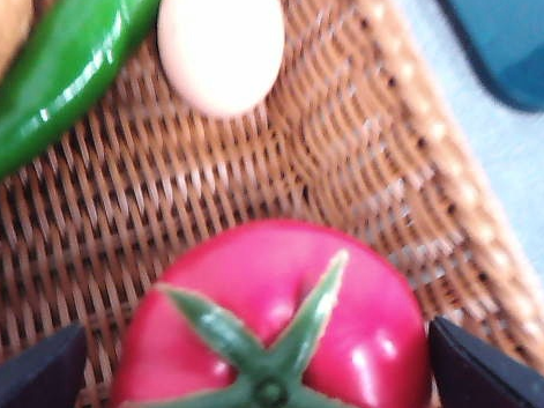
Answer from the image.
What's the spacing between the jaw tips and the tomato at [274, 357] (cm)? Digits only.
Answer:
1.4
